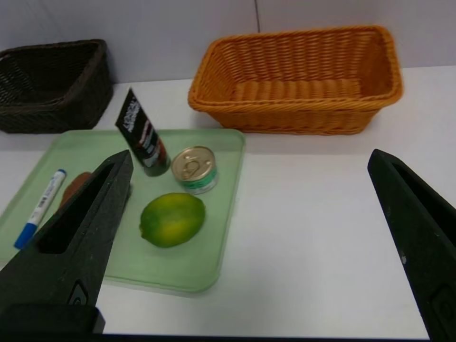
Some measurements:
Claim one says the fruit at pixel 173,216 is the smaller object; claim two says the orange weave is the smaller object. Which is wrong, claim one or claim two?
Claim two
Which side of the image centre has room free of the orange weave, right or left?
Left
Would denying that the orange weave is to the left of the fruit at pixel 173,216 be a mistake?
No
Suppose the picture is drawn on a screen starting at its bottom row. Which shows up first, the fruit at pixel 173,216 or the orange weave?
The fruit
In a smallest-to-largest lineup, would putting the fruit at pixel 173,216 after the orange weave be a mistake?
Yes
